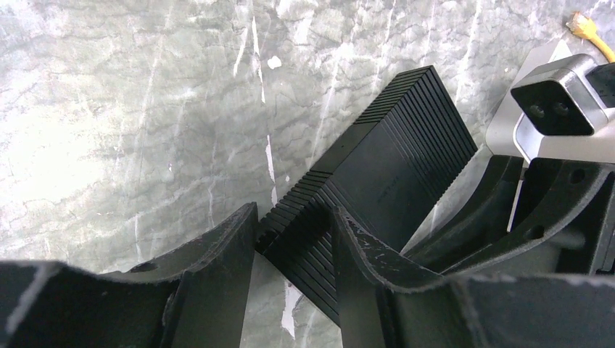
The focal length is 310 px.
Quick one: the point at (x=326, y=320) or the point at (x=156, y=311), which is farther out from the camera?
The point at (x=326, y=320), it's more distant.

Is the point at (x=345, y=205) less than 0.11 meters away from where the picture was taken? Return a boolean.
False

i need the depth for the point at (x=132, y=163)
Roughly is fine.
Roughly 0.13 meters from the viewpoint.

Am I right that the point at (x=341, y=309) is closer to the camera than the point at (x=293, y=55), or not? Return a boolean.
True

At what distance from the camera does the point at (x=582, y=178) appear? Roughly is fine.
Around 0.15 meters.

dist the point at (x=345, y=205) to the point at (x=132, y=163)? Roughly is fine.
It's about 0.10 meters.

